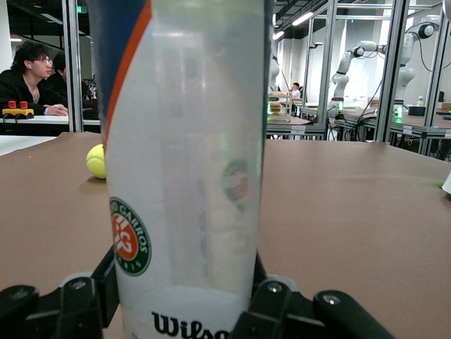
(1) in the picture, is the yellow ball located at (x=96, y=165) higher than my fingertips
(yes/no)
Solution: Yes.
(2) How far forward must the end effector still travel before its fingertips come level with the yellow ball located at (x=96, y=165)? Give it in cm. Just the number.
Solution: 40.0
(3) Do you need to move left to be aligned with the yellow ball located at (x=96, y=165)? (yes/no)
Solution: Yes.
